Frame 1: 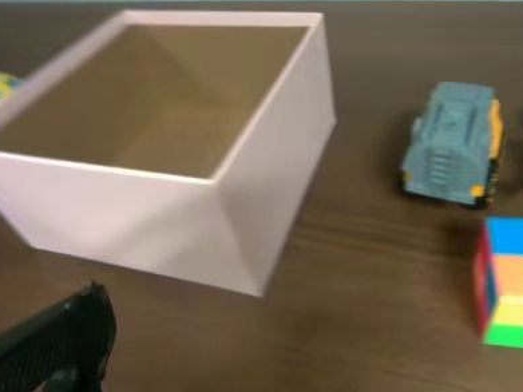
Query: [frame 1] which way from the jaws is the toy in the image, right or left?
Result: Right
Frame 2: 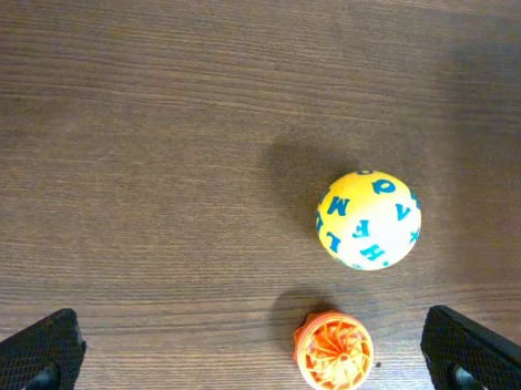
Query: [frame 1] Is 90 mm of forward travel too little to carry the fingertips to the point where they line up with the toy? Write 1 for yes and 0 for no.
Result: 1
